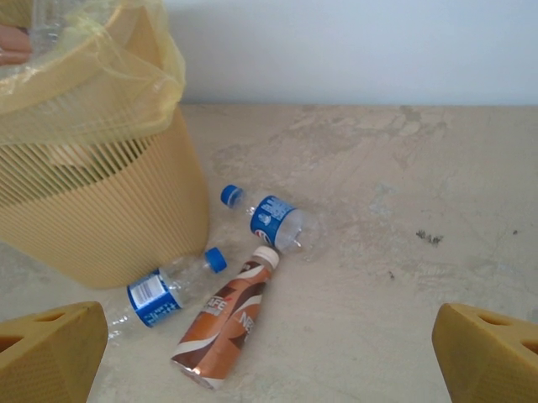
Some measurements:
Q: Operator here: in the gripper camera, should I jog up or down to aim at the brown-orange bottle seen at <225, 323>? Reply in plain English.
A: Go down.
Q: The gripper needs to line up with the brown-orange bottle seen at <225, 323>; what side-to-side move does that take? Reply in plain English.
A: I'd say 44 millimeters to the left.
